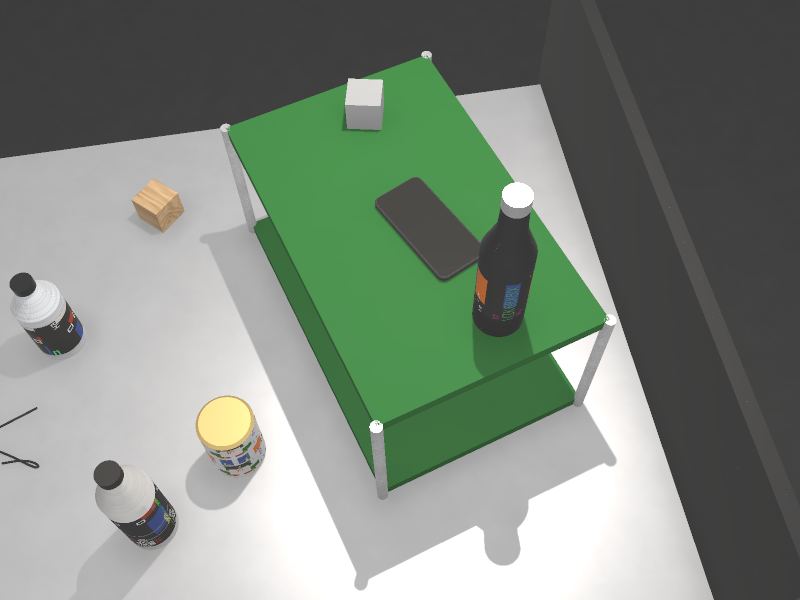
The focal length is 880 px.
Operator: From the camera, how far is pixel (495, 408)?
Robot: The image puts pixel (495, 408) at a depth of 4.0ft.
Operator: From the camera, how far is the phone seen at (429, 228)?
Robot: The image puts the phone seen at (429, 228) at a depth of 3.6ft.
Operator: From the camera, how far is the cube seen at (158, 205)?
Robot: The image puts the cube seen at (158, 205) at a depth of 4.4ft.
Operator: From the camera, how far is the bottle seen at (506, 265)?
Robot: The image puts the bottle seen at (506, 265) at a depth of 2.9ft.
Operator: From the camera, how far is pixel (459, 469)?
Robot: The image puts pixel (459, 469) at a depth of 3.9ft.
